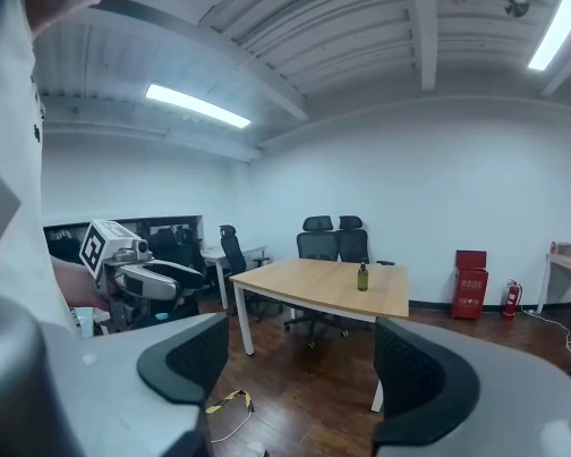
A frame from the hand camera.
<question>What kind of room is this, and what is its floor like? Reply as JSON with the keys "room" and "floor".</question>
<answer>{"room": "office", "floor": "dark brown wood-look"}</answer>
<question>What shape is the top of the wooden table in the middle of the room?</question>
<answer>Rectangular</answer>
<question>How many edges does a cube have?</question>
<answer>A cube has twelve edges.</answer>
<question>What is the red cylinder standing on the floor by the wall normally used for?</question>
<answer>It is a fire extinguisher, used for putting out small fires.</answer>
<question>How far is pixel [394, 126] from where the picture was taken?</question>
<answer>About 50.2 inches</answer>
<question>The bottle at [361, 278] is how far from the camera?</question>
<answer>About 25.5 inches</answer>
